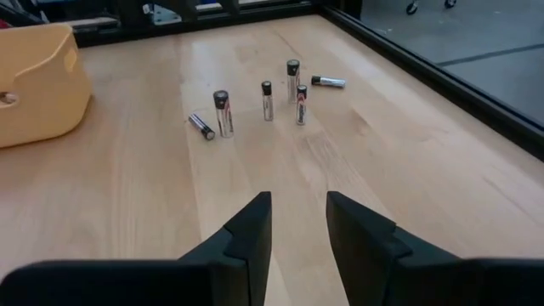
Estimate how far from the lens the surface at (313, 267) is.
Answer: approx. 18.0 cm
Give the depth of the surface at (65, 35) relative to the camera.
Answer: approx. 32.7 cm
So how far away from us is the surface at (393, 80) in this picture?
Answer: approx. 36.0 cm
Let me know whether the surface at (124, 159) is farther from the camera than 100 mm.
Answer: yes
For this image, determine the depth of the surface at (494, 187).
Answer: approx. 22.3 cm
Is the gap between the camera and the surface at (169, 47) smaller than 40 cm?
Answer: no
